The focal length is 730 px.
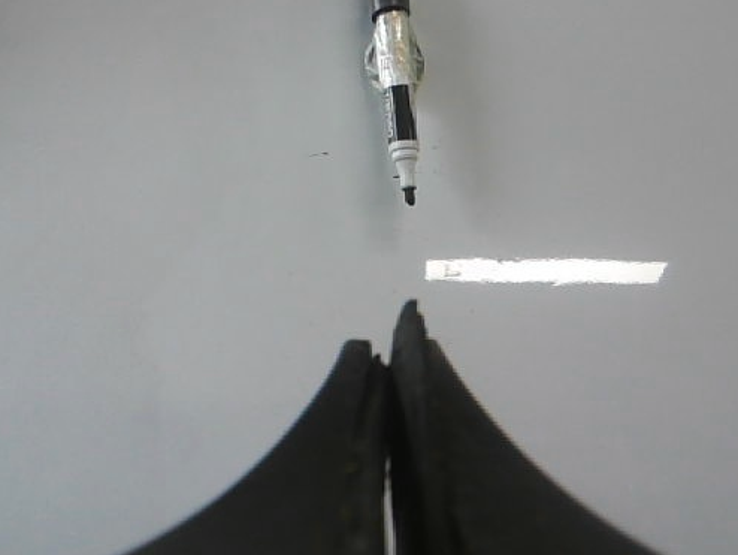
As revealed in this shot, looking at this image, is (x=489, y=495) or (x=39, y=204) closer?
(x=489, y=495)

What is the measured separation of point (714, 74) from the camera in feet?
1.237

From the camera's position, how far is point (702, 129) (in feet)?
1.228

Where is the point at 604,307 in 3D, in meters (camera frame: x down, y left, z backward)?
(0.015, -0.118, -0.367)

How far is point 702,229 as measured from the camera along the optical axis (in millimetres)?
369

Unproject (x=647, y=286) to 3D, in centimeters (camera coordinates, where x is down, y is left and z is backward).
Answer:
(0.4, -14.0, -36.7)

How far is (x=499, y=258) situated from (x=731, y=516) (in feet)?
0.537

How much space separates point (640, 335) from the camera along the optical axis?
0.365 meters

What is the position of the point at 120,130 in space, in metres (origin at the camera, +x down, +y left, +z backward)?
(-0.075, 0.127, -0.376)

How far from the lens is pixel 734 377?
36.2cm

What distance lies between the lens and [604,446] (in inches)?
14.19

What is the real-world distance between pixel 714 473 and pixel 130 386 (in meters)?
0.285

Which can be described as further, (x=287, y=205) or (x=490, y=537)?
(x=287, y=205)

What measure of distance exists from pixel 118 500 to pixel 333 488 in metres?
0.318

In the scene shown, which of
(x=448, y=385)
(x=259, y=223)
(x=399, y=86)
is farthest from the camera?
(x=259, y=223)

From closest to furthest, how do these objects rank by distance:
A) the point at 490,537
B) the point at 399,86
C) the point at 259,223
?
1. the point at 490,537
2. the point at 399,86
3. the point at 259,223

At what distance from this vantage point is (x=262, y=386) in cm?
36.5

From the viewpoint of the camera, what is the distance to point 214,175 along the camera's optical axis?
0.374 meters

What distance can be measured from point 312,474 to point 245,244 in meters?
0.299

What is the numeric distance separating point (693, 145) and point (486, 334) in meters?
0.147

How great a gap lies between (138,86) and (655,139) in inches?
10.62

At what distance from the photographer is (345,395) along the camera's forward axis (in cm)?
10.3

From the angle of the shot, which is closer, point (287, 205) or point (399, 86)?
point (399, 86)
